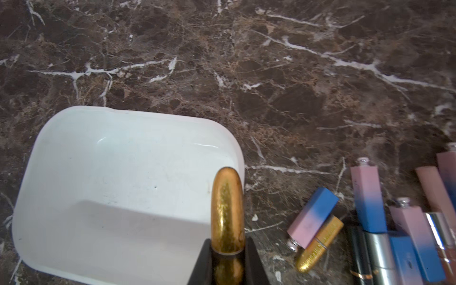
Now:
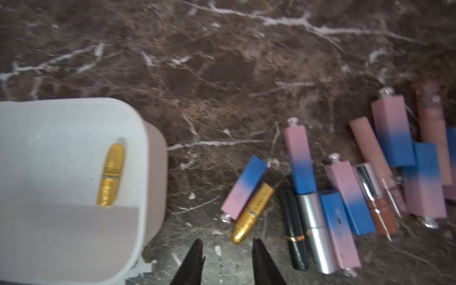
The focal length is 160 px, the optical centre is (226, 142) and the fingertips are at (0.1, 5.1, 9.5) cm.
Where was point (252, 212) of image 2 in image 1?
[321, 244]
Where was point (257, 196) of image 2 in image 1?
[326, 229]
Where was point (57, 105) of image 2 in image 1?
[153, 118]
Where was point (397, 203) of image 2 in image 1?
out of view
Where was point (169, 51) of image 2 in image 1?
[241, 75]
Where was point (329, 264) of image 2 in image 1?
out of view
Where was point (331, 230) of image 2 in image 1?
[401, 273]
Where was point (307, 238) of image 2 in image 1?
[375, 277]
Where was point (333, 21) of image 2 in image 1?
[400, 71]
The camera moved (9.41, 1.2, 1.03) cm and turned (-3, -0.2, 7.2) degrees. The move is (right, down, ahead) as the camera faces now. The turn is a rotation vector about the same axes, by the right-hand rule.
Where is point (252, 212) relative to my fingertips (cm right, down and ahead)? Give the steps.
In image 1: (321, 244)
Lens distortion: small
Without the rotation = (321, 244) rotated by (3, 0.2, -7.2) degrees = (330, 221)
Shift in x = 330 - 252 = 78 px
Pixels from centre = 330 - 226 = 104 px
Depth = (focal length · move right - pixels from centre · move ahead) / shift = (160 · 9.41 - 104 · 1.03) / 78 = (1505.6 - 107.12) / 78 = 1398.48 / 78 = 17.9 cm
Right of the camera ≈ 2.9 cm
Down from the camera ≈ 7.3 cm
Offset = (right, down, depth) - fingertips = (2.9, 7.3, 17.9) - (0.1, 5.1, 9.5) = (2.8, 2.2, 8.4) cm
Would closing now pinch that exact spot? no
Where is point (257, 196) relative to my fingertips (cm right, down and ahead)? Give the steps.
In image 1: (326, 229)
Lens distortion: small
Without the rotation = (326, 229) rotated by (3, 0.2, -7.2) degrees = (334, 206)
Shift in x = 334 - 257 = 77 px
Pixels from centre = 334 - 226 = 108 px
Depth = (focal length · move right - pixels from centre · move ahead) / shift = (160 · 9.41 - 108 · 1.03) / 77 = (1505.6 - 111.24) / 77 = 1394.36 / 77 = 18.1 cm
Right of the camera ≈ 3.5 cm
Down from the camera ≈ 5.7 cm
Offset = (right, down, depth) - fingertips = (3.5, 5.7, 18.1) - (0.1, 5.1, 9.5) = (3.4, 0.6, 8.6) cm
Would closing now pinch that exact spot? no
